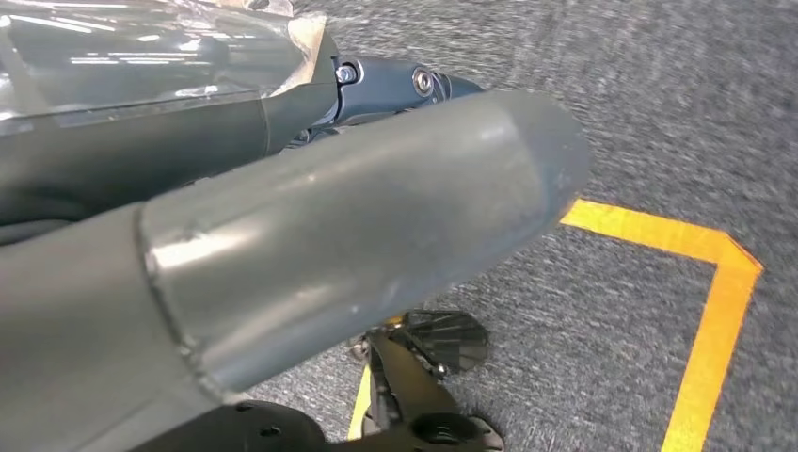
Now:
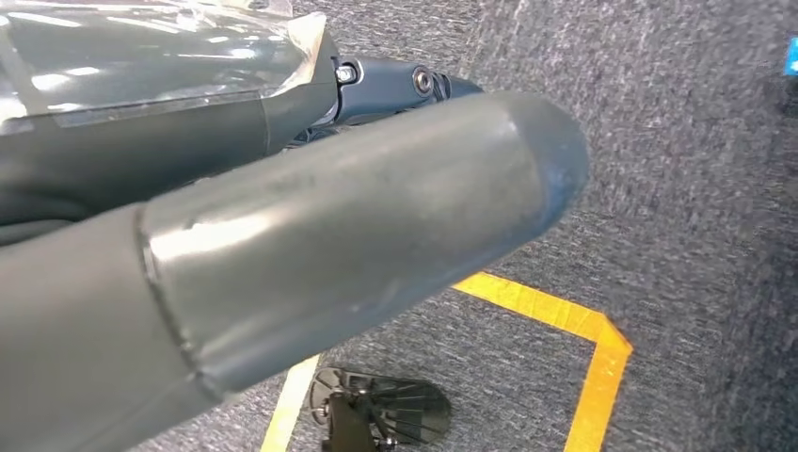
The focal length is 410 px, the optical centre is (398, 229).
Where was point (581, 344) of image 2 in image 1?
[698, 266]
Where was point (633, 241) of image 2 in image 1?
[761, 147]
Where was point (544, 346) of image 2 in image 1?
[655, 272]
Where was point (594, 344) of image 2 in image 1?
[714, 265]
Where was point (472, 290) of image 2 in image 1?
[570, 220]
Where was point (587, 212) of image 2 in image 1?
[702, 119]
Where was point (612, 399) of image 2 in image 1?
[738, 322]
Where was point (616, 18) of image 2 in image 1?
out of view
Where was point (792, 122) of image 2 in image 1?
out of view
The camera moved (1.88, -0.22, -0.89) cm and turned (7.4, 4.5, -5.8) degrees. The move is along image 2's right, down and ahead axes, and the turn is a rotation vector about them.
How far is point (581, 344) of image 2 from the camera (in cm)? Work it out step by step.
Same point in image 1: (698, 266)
Lens distortion: small
With the camera's turn undone = (698, 266) rotated by (-7.4, -4.5, 5.8) degrees = (650, 345)
Disparity in x = 650 − 581 = 69 px
Pixels from centre = 650 − 398 = 252 px
Depth = (focal length × move right − pixels from centre × move ahead) ÷ disparity = (410 × 1.88 − 252 × (-0.89)) ÷ 69 = (770.8 − (-224.28)) ÷ 69 = 995.08 ÷ 69 = 14.4 cm
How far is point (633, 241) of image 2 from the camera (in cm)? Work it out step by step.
Same point in image 1: (761, 147)
Lens distortion: small
With the camera's turn undone = (761, 147) rotated by (-7.4, -4.5, 5.8) degrees = (707, 237)
Disparity in x = 707 − 633 = 74 px
Pixels from centre = 707 − 398 = 309 px
Depth = (focal length × move right − pixels from centre × move ahead) ÷ disparity = (410 × 1.88 − 309 × (-0.89)) ÷ 74 = (770.8 − (-275.01)) ÷ 74 = 1045.81 ÷ 74 = 14.1 cm
